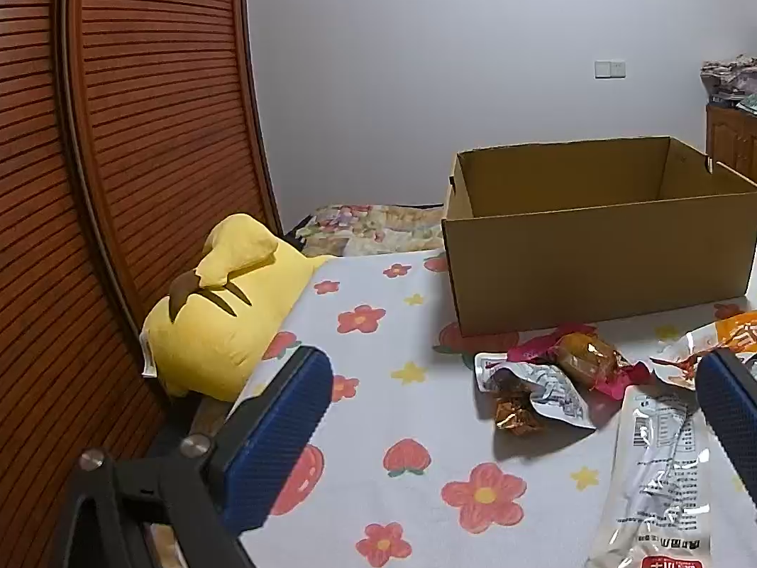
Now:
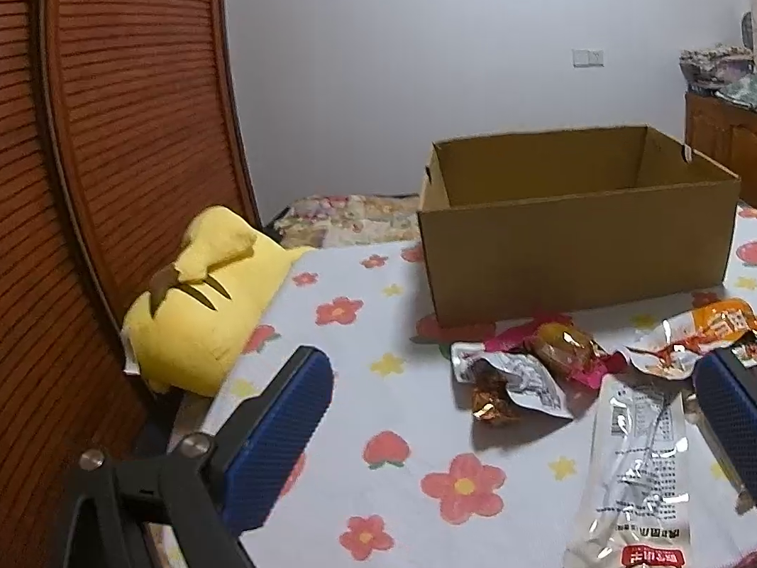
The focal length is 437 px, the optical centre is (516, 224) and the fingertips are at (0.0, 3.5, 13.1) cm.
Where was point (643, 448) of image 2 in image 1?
[666, 459]
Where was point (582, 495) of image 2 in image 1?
[603, 506]
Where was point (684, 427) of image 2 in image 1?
[707, 438]
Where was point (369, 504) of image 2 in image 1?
[388, 511]
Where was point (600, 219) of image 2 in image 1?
[625, 230]
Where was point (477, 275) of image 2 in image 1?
[501, 285]
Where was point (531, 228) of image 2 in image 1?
[556, 239]
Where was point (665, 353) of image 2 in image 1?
[688, 364]
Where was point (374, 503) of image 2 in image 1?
[393, 510]
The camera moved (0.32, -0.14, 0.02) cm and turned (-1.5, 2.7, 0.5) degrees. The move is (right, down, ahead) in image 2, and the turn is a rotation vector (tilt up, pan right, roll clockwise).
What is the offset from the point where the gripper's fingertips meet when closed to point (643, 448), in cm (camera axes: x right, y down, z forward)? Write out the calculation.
Same point in image 1: (666, 459)
Lens distortion: too large to triangulate
Depth ≈ 24.7 cm
Right of the camera ≈ 8.2 cm
Down from the camera ≈ 14.5 cm
From the fingertips = (right, down, depth) - fingertips = (8.2, 14.5, 24.7) - (0.0, 3.5, 13.1) = (8.2, 11.0, 11.6) cm
Between the fingers? no
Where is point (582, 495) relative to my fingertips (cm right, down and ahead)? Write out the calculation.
Same point in image 1: (603, 506)
Lens distortion: too large to triangulate
Depth ≈ 23.4 cm
Right of the camera ≈ 4.1 cm
Down from the camera ≈ 17.0 cm
From the fingertips = (right, down, depth) - fingertips = (4.1, 17.0, 23.4) - (0.0, 3.5, 13.1) = (4.1, 13.5, 10.3) cm
Between the fingers? no
